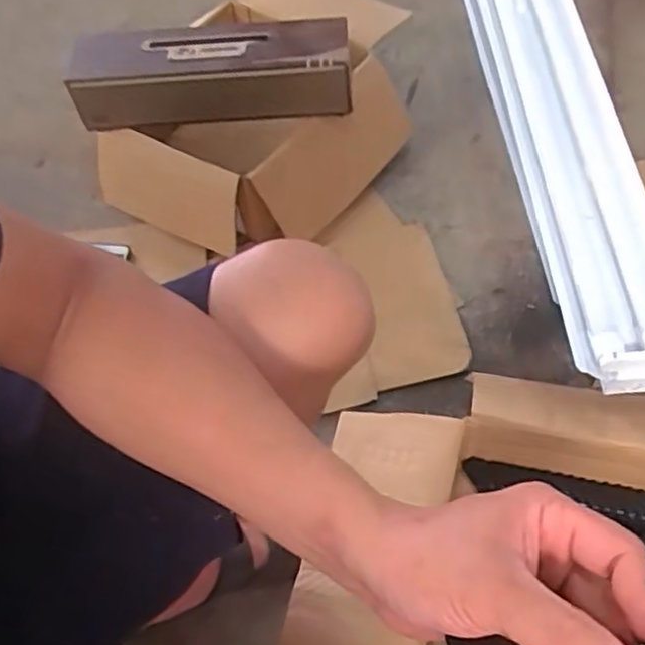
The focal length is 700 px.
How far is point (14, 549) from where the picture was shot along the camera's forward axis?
473 millimetres

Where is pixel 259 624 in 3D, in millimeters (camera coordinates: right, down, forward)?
(-67, 323, 748)

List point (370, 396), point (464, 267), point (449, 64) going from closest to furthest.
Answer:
point (370, 396), point (464, 267), point (449, 64)

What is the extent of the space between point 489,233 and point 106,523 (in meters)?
0.72

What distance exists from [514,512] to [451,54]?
108.6cm

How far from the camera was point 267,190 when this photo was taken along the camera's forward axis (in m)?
1.11

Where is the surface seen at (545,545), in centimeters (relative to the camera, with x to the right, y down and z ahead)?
(10.4, 10.4, 32.2)

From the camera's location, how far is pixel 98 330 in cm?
40.6

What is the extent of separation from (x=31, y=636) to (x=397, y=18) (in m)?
1.01

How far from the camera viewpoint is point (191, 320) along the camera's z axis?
1.409 ft

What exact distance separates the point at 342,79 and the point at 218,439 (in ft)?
2.35

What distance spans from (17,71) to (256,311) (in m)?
1.21

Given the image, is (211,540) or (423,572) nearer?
(423,572)

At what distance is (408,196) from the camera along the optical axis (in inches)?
42.30

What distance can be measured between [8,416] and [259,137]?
2.350ft

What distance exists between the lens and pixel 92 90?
103.9 centimetres

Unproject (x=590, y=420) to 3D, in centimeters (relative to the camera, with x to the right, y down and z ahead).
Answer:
(28.0, 10.2, 71.9)

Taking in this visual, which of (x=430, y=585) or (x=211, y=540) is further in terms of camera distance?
(x=211, y=540)

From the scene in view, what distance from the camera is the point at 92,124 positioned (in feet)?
3.51

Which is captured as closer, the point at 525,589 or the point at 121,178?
the point at 525,589

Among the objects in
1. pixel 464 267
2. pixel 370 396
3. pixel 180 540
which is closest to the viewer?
pixel 180 540

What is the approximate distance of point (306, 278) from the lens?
1.615 ft

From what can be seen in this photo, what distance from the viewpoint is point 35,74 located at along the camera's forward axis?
1.41 meters
